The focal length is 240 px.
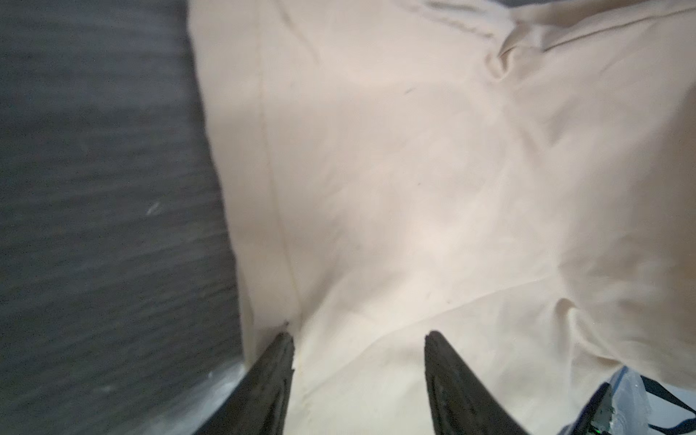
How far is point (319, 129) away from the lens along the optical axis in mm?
101

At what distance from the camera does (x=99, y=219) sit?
0.075 m

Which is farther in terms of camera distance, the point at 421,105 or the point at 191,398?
the point at 421,105

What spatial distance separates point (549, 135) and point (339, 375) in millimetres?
204

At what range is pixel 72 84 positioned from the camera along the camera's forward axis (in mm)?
70

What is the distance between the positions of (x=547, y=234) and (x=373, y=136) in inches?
7.09

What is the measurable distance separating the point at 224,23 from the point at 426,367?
0.458 ft

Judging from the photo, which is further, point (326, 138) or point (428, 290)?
point (428, 290)

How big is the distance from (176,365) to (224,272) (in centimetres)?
3.3

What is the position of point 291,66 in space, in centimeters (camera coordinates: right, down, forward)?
(-2.5, -5.1, 9.4)

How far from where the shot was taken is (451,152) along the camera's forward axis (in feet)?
0.447

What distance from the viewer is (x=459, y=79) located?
0.445 feet

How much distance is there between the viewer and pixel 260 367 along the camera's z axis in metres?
0.073

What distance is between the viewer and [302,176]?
102mm

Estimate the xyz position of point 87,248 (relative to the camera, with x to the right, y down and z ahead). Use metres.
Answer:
(-0.082, 0.011, 0.074)

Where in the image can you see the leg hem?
[259,169]

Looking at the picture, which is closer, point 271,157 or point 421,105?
point 271,157

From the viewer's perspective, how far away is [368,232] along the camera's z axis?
11.7 centimetres
